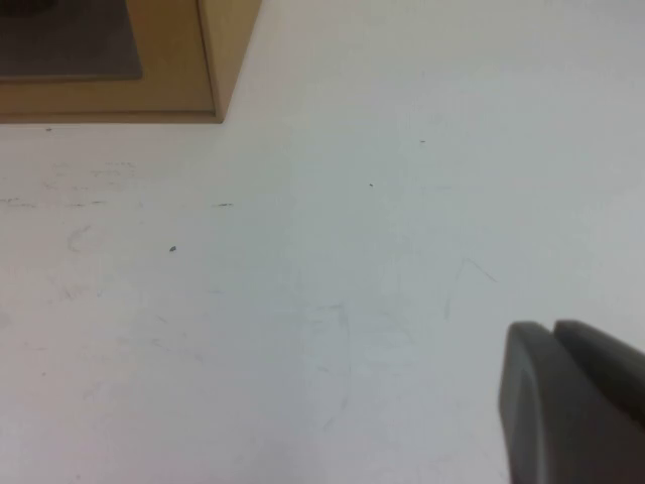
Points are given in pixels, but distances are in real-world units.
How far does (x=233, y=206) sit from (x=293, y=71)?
185 mm

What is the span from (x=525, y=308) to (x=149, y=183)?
238mm

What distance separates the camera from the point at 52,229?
35.7 cm

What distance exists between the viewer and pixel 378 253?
0.33 m

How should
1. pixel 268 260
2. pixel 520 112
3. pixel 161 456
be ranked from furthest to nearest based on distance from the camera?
pixel 520 112 → pixel 268 260 → pixel 161 456

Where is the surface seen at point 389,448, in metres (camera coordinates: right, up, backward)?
(0.030, -0.080, -0.246)

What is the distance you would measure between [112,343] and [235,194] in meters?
0.13

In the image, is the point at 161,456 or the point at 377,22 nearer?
the point at 161,456

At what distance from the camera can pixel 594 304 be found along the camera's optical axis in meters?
0.30

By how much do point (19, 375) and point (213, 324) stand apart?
3.49 inches

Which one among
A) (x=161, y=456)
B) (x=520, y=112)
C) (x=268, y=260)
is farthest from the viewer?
(x=520, y=112)

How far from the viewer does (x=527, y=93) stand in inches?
18.26

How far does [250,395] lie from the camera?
26.6 centimetres

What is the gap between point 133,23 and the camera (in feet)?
1.32

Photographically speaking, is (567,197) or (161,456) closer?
(161,456)

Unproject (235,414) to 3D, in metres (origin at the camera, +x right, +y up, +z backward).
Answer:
(-0.034, -0.071, -0.260)

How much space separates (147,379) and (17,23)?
27.7 cm

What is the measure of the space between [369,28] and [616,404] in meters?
0.54

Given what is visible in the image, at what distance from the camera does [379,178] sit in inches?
15.22

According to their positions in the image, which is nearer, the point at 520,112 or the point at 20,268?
the point at 20,268

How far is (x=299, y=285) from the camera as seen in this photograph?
316mm

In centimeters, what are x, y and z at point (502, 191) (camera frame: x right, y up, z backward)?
(11.5, 3.5, -37.3)

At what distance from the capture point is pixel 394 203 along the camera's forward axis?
0.37 m
